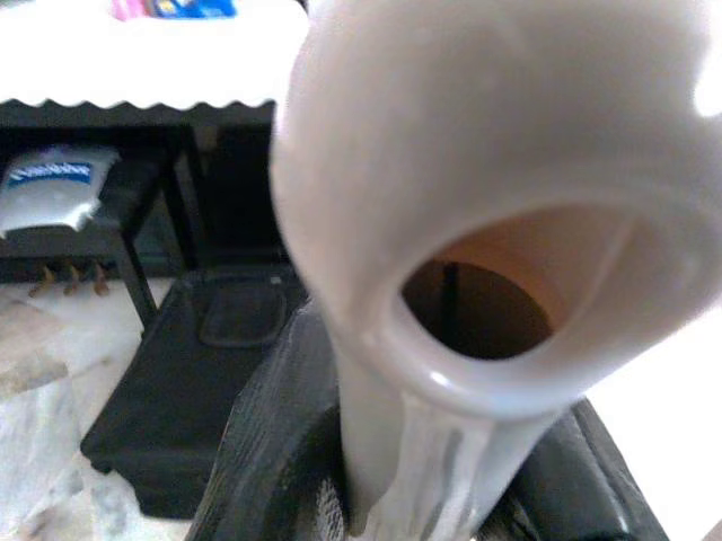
<question>Is the point at x=42, y=486 out past 200cm from the camera? Yes or no?</question>
<answer>no</answer>
<question>Guess how far the point at x=255, y=294 is from the lens. Answer in cm.</question>
<answer>98.1</answer>
<question>Work out which of the point at x=314, y=162 and the point at x=237, y=89 is closer to the camera.</question>
<answer>point at x=314, y=162</answer>
<question>What depth would a depth sensor at the camera report for the point at x=212, y=72 in cm?</question>
<answer>73.0</answer>
<question>Can you measure the point at x=98, y=218 to the point at x=95, y=425 in cm?</question>
<answer>35.5</answer>
<question>How far is the point at x=255, y=294 located from the point at x=42, y=486 in cm?</question>
<answer>54.0</answer>
